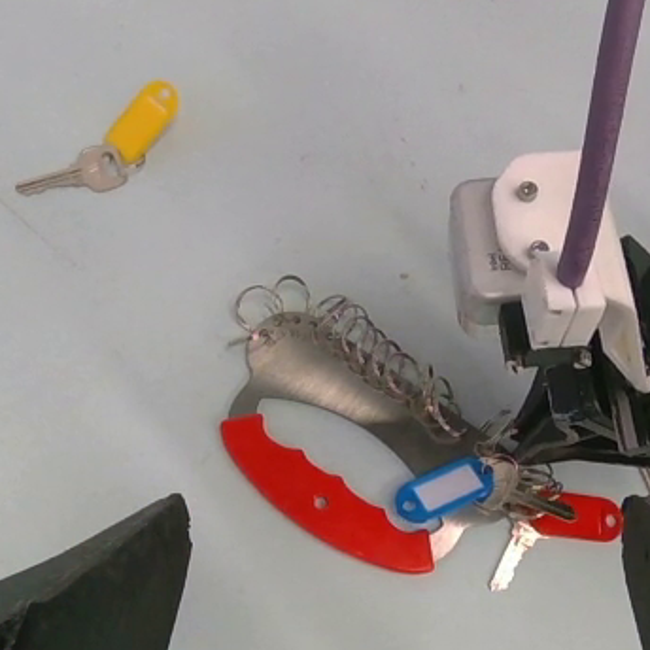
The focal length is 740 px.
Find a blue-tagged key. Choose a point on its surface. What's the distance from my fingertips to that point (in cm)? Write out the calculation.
Where the fingertips would meet: at (401, 514), depth ≈ 14.9 cm
Blue-tagged key: at (461, 482), depth ≈ 34.7 cm
Ahead = object depth - fingertip depth = 34.7 - 14.9 = 19.8 cm
Right of the fingertips ≈ 2.6 cm
Down from the fingertips ≈ 0.8 cm
Total distance = sqrt(ahead^2 + right^2 + down^2) = sqrt(19.8^2 + 2.6^2 + 0.8^2) = 20.0 cm
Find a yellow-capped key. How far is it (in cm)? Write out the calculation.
Location: (150, 114)
Edge pixels: (119, 152), (172, 85)
Span in the image = sqrt((172 - 119)^2 + (152 - 85)^2) = 85 px
Real span ≈ 4.4 cm
Depth = focal length * real span / span in the image = 740 * 4.4 / 85 = 38.3 cm
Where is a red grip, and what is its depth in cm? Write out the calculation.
Location: (314, 497)
Edge pixels: (222, 430), (423, 571)
Span in the image = sqrt((423 - 222)^2 + (571 - 430)^2) = 246 px
Real span ≈ 11.2 cm
Depth = focal length * real span / span in the image = 740 * 11.2 / 246 = 33.7 cm
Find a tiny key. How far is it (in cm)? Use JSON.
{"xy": [99, 171], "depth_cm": 37.1}
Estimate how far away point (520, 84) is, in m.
0.44
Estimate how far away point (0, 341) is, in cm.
33.6
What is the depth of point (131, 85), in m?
0.39
